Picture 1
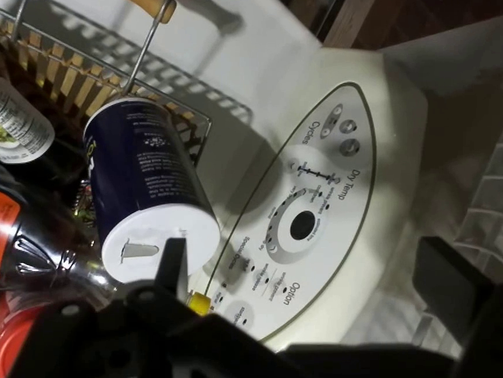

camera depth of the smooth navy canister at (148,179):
29.2 centimetres
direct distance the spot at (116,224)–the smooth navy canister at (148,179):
3.8 centimetres
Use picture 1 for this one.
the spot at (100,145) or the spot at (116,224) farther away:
The spot at (100,145)
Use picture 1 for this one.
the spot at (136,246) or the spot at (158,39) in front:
The spot at (136,246)
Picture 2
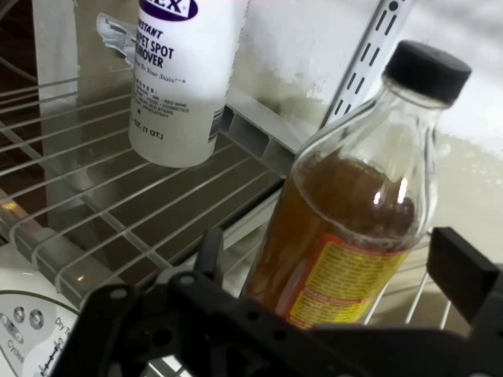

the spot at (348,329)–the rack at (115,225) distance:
22.8 centimetres
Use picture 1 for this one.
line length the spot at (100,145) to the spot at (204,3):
22.7 centimetres
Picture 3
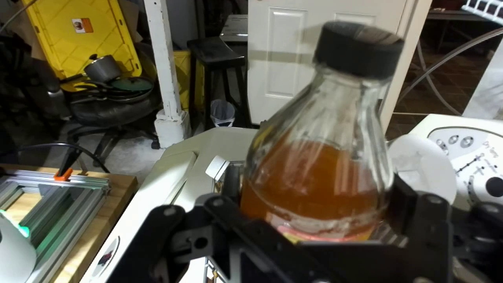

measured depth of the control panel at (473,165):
43.5 centimetres
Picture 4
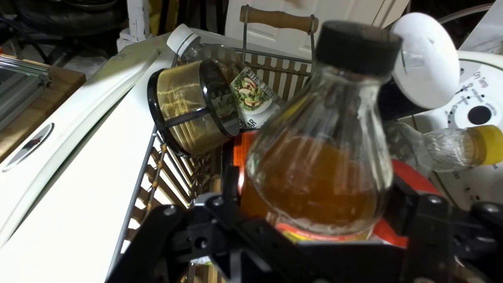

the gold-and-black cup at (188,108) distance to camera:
23.0 centimetres
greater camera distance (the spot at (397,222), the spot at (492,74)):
The spot at (492,74)
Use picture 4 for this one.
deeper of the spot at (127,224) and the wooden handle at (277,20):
The wooden handle at (277,20)
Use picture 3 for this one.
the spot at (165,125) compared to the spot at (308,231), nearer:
The spot at (308,231)
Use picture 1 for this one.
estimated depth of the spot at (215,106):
49.5 centimetres
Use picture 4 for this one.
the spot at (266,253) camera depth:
8.3 centimetres
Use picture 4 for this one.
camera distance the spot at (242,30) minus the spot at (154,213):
166.8 centimetres
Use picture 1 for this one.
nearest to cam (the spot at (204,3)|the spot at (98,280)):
The spot at (98,280)
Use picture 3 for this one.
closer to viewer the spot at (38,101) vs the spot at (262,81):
The spot at (262,81)
